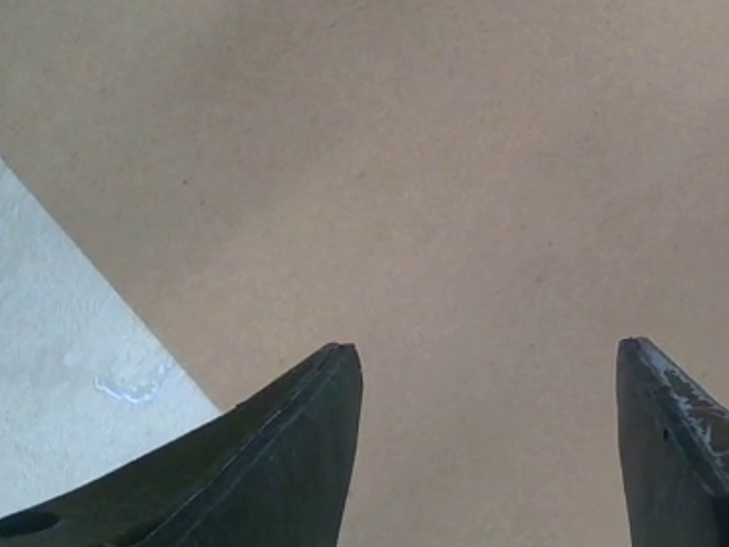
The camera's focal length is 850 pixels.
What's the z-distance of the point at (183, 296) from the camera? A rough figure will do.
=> 269 mm
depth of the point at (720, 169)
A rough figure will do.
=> 255 mm
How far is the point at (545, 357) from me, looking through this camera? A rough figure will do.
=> 277 mm
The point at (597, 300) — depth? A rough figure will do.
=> 270 mm
